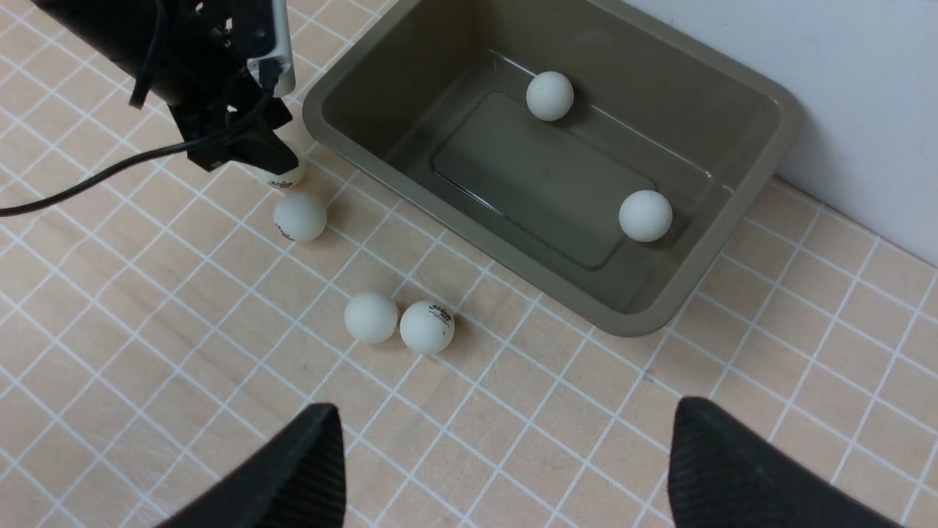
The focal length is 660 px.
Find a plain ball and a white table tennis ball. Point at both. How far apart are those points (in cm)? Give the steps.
Plain ball: at (301, 210), depth ≈ 51.4 cm
White table tennis ball: at (428, 327), depth ≈ 47.3 cm
Gap across the image ≈ 13.4 cm
Depth gap = 51.4 − 47.3 = 4.1 cm
Straight-line distance = √(gap across the image² + depth gap²) = √(13.4² + 4.1²) = 14.0 cm
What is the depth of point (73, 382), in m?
0.503
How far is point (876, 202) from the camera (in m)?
0.518
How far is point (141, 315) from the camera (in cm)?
52.3
